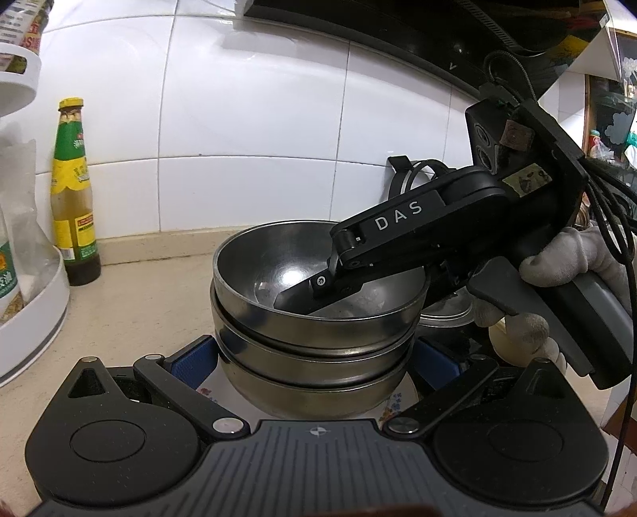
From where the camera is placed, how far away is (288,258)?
7.05 inches

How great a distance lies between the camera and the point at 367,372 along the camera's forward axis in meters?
0.108

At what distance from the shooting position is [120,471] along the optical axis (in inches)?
1.49

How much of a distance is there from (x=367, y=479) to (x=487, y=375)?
2.18 inches

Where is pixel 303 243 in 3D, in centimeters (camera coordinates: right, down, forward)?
(-1.0, -1.7, 18.2)

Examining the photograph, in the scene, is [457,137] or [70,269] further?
[457,137]

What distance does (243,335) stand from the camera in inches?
4.32

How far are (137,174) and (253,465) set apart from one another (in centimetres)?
41.6

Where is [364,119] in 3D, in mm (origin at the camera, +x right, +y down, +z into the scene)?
(78, -267, 472)

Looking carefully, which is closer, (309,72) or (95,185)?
(95,185)

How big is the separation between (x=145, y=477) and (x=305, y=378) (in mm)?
72

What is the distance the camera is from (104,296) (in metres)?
0.296

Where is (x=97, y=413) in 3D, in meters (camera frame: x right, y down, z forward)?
(-0.056, 0.036, 0.052)

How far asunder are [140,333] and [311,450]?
267 millimetres

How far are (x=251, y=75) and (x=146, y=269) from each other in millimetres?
320

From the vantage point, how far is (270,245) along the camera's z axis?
174mm

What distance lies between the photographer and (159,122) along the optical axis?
12.84 inches

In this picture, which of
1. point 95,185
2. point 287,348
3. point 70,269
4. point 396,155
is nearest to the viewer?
point 287,348

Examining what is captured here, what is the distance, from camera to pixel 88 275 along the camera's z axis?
290 mm

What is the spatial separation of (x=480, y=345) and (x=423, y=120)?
0.466m

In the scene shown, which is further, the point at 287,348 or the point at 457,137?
the point at 457,137

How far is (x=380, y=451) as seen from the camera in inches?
2.04

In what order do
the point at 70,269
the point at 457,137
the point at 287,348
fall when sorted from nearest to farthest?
the point at 287,348 → the point at 70,269 → the point at 457,137
